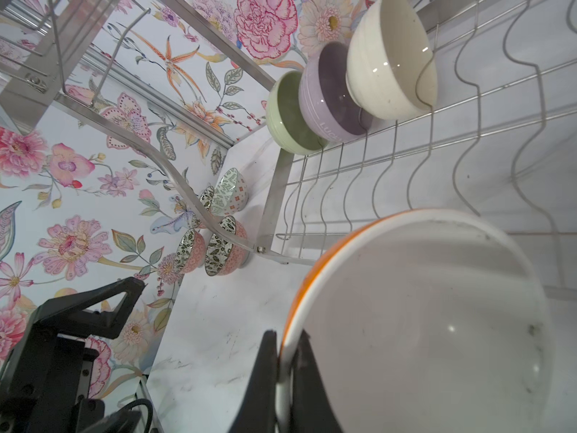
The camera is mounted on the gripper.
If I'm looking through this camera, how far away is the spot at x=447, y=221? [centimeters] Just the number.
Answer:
9
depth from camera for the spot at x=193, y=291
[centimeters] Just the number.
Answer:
65
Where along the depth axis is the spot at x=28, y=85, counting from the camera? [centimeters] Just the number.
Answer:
21
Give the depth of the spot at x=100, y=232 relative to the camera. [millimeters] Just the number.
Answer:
662
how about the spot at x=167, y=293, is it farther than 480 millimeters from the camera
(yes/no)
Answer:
Yes
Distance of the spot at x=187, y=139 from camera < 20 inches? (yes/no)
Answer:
No
